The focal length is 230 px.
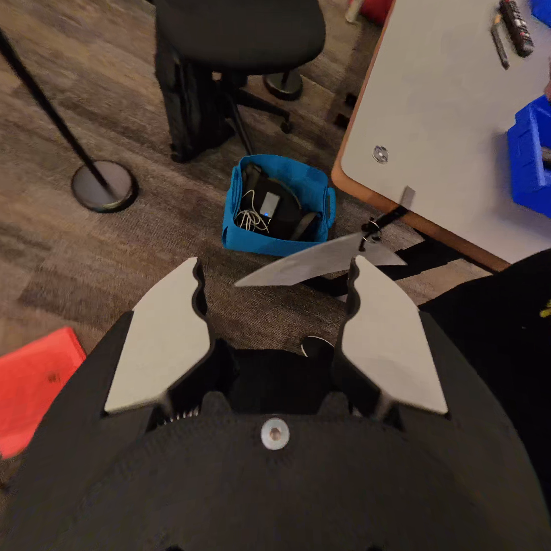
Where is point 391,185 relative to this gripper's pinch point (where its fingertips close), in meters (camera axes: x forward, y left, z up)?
(0.243, -0.194, 0.139)

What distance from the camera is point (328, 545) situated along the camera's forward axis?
0.036 meters

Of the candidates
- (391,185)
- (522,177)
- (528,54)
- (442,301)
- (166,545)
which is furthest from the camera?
(528,54)

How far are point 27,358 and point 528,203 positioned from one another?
1341 millimetres

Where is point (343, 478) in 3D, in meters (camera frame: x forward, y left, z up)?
(0.043, -0.013, -0.038)

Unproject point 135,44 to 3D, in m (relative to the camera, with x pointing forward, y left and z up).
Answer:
(1.210, 0.731, 1.211)

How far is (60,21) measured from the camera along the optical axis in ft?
3.717

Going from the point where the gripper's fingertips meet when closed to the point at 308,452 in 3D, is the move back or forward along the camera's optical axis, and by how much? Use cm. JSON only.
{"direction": "back", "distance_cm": 9.7}

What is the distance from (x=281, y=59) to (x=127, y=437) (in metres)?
0.979

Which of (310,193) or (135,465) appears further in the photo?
(310,193)

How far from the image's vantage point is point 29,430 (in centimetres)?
73.7

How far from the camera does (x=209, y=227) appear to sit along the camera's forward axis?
42.65 inches

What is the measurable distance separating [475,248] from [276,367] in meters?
0.403

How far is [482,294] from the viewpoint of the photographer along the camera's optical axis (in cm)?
26.4

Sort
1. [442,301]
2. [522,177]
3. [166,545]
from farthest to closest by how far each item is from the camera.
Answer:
[522,177] → [442,301] → [166,545]

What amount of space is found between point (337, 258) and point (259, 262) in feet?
1.742

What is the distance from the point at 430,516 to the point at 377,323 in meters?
0.049

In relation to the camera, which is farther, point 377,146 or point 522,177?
point 522,177

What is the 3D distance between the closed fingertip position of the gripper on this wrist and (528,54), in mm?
977

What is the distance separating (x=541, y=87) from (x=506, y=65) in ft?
0.410

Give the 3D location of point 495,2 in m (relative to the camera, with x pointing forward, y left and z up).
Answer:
(0.637, -0.606, 0.753)

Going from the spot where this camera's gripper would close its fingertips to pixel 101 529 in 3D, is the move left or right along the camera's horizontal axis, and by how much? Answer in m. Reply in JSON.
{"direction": "left", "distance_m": 0.029}

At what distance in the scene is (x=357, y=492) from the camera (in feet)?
0.135

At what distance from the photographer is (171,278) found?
104 millimetres

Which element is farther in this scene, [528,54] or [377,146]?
[528,54]

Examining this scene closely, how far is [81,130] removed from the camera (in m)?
1.040

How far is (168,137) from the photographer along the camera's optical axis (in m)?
1.135
